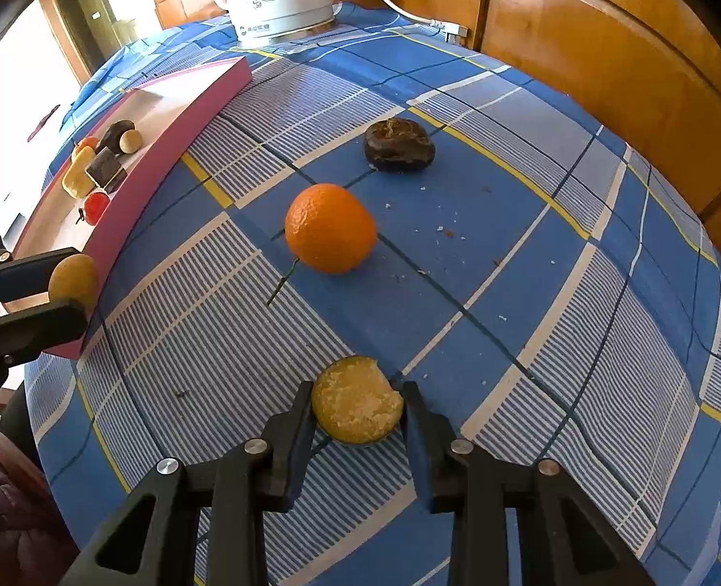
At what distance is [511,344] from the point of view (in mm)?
131

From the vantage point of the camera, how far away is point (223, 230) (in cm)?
15.8

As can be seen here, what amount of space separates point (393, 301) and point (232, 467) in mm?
101

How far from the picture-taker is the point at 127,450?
0.345 ft

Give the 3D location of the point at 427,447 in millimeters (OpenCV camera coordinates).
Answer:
(20, 45, 76)

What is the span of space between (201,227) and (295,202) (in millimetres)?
75

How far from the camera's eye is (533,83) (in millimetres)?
240

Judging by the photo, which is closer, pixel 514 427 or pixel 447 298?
pixel 514 427

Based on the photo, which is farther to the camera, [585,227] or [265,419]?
[585,227]

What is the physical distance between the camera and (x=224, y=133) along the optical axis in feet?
0.64

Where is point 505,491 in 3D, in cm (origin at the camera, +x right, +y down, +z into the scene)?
(3.9, 5.2, 5.9)

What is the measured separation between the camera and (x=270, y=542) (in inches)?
3.62

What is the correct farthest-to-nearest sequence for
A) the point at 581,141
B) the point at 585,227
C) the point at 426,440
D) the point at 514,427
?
the point at 581,141
the point at 585,227
the point at 514,427
the point at 426,440

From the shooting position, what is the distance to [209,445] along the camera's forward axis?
111 mm

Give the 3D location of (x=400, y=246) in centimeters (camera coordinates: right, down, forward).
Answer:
(2.1, -2.5, 15.3)

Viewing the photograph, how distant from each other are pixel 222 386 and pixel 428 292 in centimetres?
10.8

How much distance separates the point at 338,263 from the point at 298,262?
0.03 m

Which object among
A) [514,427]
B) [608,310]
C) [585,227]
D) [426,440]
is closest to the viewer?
[426,440]

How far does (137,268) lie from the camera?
0.483 ft

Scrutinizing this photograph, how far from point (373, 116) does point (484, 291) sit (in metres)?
0.15

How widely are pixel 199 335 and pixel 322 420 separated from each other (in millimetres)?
79

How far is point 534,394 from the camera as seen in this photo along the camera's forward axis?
12.0cm

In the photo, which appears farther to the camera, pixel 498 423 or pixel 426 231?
pixel 426 231
